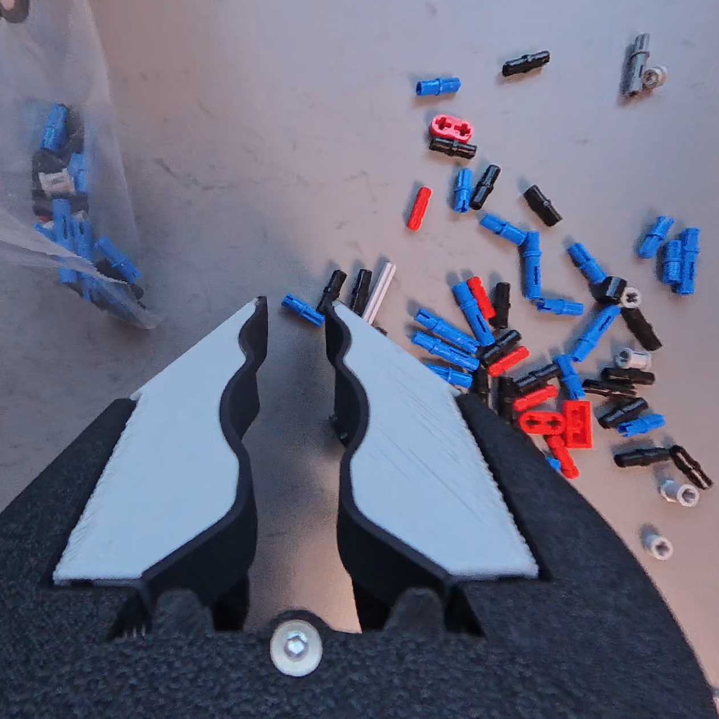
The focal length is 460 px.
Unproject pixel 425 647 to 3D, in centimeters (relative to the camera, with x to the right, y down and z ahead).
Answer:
(0.7, 3.2, 5.4)

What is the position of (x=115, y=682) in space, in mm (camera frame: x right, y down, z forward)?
(-26, 34, 46)

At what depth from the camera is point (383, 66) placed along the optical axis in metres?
0.17

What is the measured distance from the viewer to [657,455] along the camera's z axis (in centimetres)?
17.3

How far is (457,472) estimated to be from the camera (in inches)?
3.22

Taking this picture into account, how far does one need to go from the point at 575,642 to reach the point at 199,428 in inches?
2.54

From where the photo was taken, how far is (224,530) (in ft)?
0.22

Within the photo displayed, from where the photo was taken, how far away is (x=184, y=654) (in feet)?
0.16

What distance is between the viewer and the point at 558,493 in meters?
0.08

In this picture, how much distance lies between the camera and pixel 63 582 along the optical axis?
58mm

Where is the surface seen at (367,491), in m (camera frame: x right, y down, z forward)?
(0.000, 0.021, 0.076)

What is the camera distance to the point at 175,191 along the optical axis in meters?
0.16

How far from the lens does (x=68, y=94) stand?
125 mm
